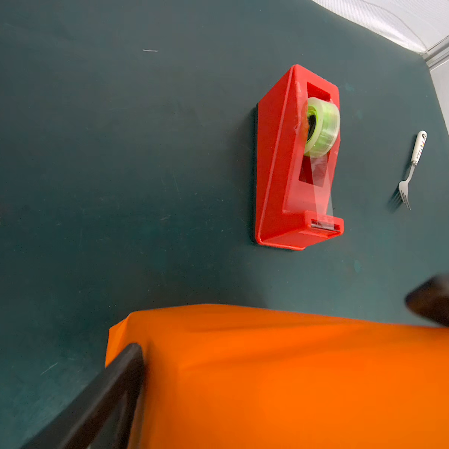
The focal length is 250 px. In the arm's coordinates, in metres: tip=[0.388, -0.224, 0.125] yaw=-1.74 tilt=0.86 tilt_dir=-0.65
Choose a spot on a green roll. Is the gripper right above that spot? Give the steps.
Green roll: pixel (322, 111)
Spot straight below the gripper: (163, 328)
Gap right in the picture ~ 0.099 m
Gap up in the picture ~ 0.160 m
Picture right, in the arm's axes = (cos(yaw), sin(yaw)) = (cos(-1.74), sin(-1.74)) = (-0.168, -0.986)
Picture up, in the arm's axes = (-sin(yaw), cos(yaw)) = (0.986, -0.168)
Move = gap right * picture right + gap up * picture up = 0.099 * (-0.168, -0.986) + 0.160 * (0.986, -0.168) = (0.141, -0.124) m
Goal = tip + move = (0.388, -0.224) + (0.141, -0.124) = (0.529, -0.348) m
Length of the move = sqrt(0.141**2 + (-0.124)**2) = 0.188 m
Lined up (within 0.02 m)? 0.188 >= 0.02, so no
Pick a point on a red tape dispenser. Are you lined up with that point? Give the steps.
Red tape dispenser: pixel (297, 125)
Spot straight below the gripper: (163, 328)
Gap right in the picture ~ 0.086 m
Gap up in the picture ~ 0.153 m
Picture right, in the arm's axes = (cos(yaw), sin(yaw)) = (cos(-1.74), sin(-1.74)) = (-0.168, -0.986)
Picture up, in the arm's axes = (-sin(yaw), cos(yaw)) = (0.986, -0.168)
Move = gap right * picture right + gap up * picture up = 0.086 * (-0.168, -0.986) + 0.153 * (0.986, -0.168) = (0.136, -0.111) m
Goal = tip + move = (0.388, -0.224) + (0.136, -0.111) = (0.524, -0.335) m
Length of the move = sqrt(0.136**2 + (-0.111)**2) = 0.176 m
Lined up (within 0.02 m)? 0.176 >= 0.02, so no
